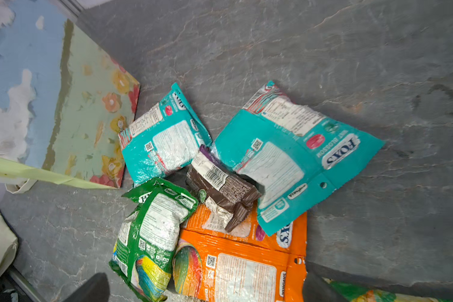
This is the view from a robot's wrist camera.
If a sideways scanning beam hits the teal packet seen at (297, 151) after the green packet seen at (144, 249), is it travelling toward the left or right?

Right

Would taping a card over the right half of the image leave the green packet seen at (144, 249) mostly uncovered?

Yes

